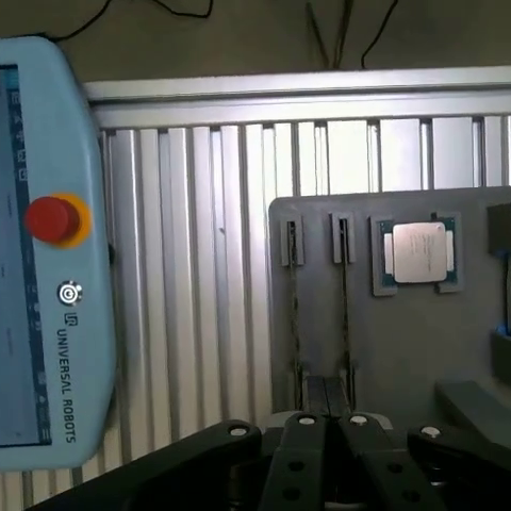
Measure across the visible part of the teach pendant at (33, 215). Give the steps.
Physical size: about 29.6 cm
Edge pixels: (33, 37), (33, 468)
Apparent size = 468 - 37 = 431 px
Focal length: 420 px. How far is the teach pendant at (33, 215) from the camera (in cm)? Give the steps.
Distance = focal length * physical size / apparent size = 420 * 29.6 / 431 = 28.8 cm
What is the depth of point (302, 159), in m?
0.320
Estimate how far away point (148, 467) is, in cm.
8.4
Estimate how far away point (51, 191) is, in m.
0.280
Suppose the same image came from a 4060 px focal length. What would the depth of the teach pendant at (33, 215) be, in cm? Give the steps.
Distance = focal length * physical size / apparent size = 4060 * 29.6 / 431 = 278.8 cm
